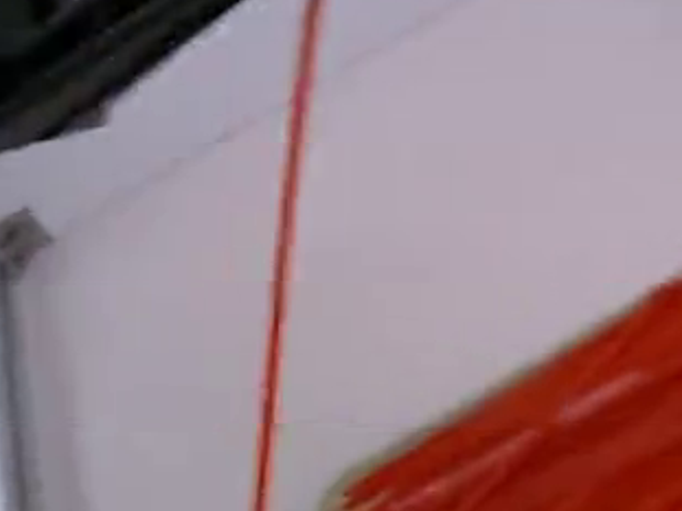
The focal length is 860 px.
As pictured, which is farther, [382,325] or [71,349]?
[71,349]

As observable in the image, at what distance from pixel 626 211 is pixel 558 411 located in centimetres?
15.6

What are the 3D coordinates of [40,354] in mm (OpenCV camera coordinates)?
(-230, 78, 691)

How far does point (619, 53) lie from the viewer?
25.79 inches

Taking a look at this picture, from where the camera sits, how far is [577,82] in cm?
65.0

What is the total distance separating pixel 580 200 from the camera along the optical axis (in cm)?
56.1

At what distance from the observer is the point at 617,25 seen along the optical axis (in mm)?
680

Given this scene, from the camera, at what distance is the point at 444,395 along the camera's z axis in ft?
1.633

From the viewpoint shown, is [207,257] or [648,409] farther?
[207,257]

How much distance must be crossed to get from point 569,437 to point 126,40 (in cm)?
35.6

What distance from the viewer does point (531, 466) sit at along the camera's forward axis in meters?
0.435

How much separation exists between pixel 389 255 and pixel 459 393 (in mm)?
140

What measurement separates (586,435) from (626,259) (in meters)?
0.127

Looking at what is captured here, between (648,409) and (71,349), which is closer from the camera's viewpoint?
(648,409)

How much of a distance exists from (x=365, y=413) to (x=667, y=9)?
1.321 ft

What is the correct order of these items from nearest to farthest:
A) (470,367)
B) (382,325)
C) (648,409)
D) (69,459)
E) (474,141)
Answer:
(648,409) < (470,367) < (382,325) < (69,459) < (474,141)

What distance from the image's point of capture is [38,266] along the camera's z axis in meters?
0.781

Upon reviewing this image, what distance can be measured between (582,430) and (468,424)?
6.6 centimetres

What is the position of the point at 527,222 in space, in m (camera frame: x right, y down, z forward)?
(0.124, -0.022, 0.569)

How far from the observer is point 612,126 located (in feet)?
1.968

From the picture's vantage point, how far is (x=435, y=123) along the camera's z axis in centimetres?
68.8

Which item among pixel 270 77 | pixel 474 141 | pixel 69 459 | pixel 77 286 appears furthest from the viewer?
pixel 270 77

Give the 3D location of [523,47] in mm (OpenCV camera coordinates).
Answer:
(149, -169, 712)
